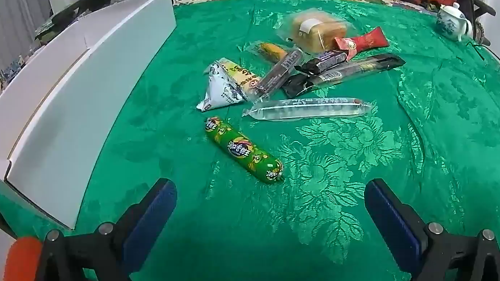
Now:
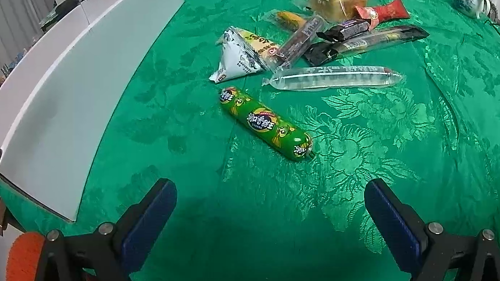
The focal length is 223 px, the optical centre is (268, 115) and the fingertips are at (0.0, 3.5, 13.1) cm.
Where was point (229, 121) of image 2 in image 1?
[212, 147]
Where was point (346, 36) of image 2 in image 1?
[322, 69]
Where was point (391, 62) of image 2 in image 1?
[363, 93]
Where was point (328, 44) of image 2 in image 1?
[305, 77]
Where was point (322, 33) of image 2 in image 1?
[299, 67]
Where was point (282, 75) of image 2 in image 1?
[260, 106]
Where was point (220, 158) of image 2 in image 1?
[203, 179]
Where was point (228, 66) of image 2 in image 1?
[213, 96]
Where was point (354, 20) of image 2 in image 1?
[332, 52]
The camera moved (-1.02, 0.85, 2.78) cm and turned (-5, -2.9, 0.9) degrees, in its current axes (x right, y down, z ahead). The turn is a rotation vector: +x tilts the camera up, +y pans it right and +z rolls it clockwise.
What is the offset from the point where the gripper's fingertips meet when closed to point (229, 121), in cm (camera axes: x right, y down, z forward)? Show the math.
Match in image 1: (212, 147)
Lens distortion: small
With the camera's turn undone = (212, 147) rotated by (5, 2.9, -0.9) degrees = (225, 128)
Disparity in y = 128 - 121 = 7 px, too small to triangulate
Estimated depth ≈ 19.9 cm
Right of the camera = (x - centre x) * depth / focal length = (229 - 268) * 19.9 / 223 = -3.5 cm
Down from the camera = (y - centre y) * depth / focal length = (121 - 115) * 19.9 / 223 = 0.5 cm
From the fingertips = (right, down, depth) - fingertips = (-3.5, 0.5, 19.9) - (0.0, 3.5, 13.1) = (-3.5, -3.0, 6.8) cm
If I closed now, would that point be between the fingertips? no
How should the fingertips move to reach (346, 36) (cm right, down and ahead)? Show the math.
Match in image 1: (322, 69)
Lens distortion: too large to triangulate
Estimated depth ≈ 24.3 cm
Right of the camera ≈ 9.3 cm
Down from the camera ≈ -9.5 cm
From the fingertips = (right, down, depth) - fingertips = (9.3, -9.5, 24.3) - (0.0, 3.5, 13.1) = (9.3, -13.0, 11.2) cm
If I closed now, would that point be between the fingertips? no
